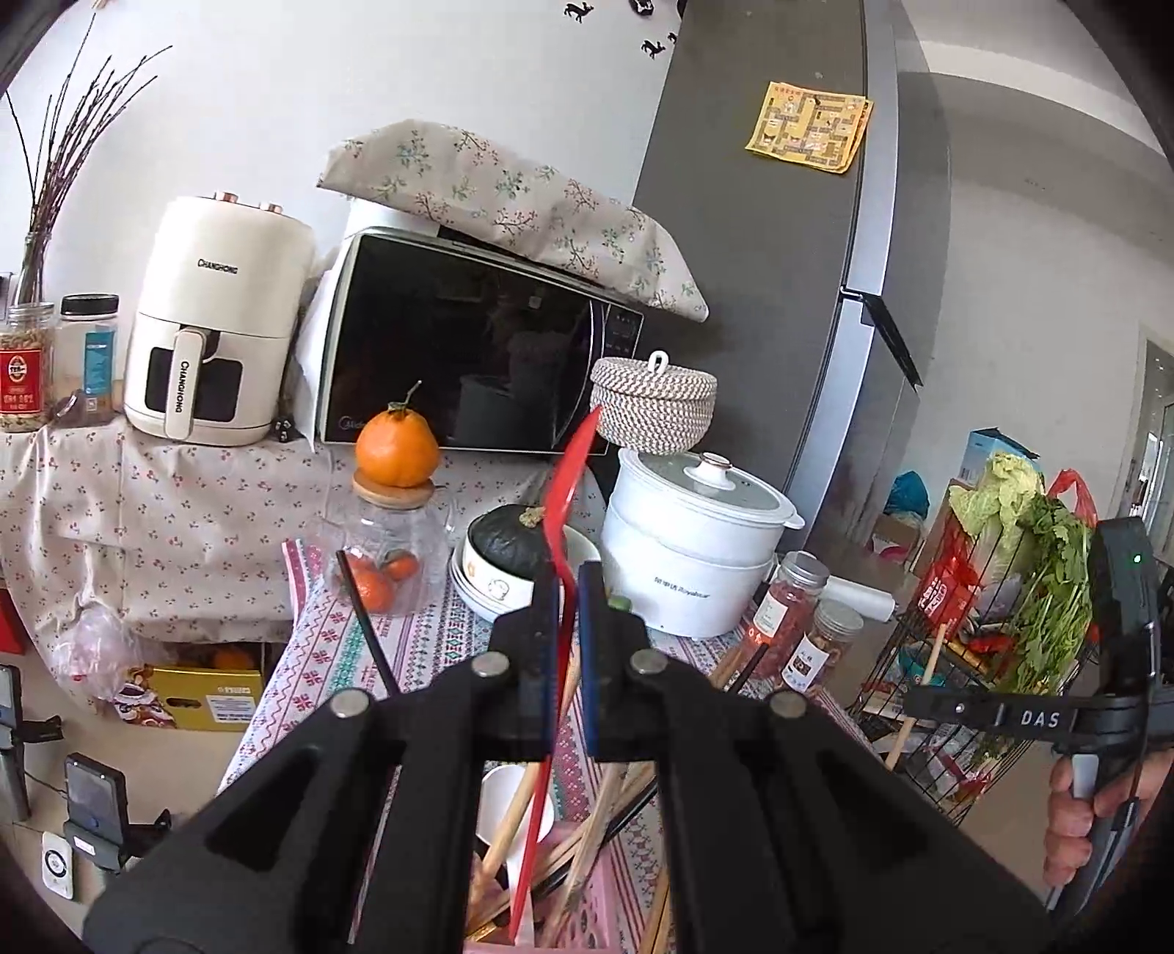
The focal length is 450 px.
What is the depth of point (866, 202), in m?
0.523
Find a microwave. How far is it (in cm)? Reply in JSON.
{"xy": [499, 336], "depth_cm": 54.7}
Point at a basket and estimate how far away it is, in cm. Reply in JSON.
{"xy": [658, 409], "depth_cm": 51.3}
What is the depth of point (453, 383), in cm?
53.8
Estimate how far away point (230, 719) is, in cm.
41.4
